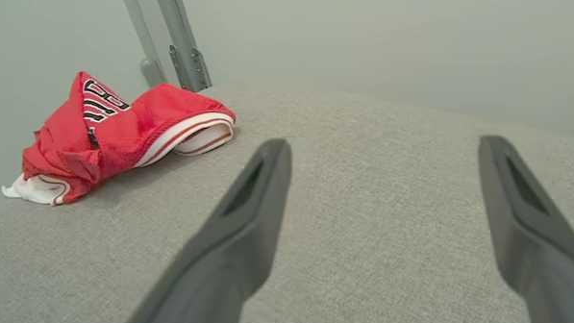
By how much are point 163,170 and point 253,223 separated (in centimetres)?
42.7

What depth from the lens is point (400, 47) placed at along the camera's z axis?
2.685 ft

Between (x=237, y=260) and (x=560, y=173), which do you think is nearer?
(x=237, y=260)

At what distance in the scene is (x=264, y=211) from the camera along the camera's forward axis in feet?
0.30

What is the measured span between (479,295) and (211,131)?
0.31 m

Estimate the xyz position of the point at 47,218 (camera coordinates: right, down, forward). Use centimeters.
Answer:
(-21.7, 5.1, 48.7)

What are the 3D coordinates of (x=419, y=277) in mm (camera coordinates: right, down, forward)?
(87, 75, 307)

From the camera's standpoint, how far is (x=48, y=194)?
0.52 m

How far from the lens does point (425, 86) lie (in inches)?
32.44

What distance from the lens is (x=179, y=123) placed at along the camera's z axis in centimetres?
49.2

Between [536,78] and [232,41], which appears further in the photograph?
[232,41]

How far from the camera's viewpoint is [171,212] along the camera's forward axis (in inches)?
17.22

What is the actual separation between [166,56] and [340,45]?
20.64 inches

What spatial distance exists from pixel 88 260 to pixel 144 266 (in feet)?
0.18

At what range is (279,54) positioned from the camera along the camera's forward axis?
1054mm

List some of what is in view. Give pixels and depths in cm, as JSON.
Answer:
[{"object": "garment", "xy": [121, 136], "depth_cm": 47.9}]

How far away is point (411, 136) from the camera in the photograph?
45.1 centimetres

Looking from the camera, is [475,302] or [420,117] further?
[420,117]
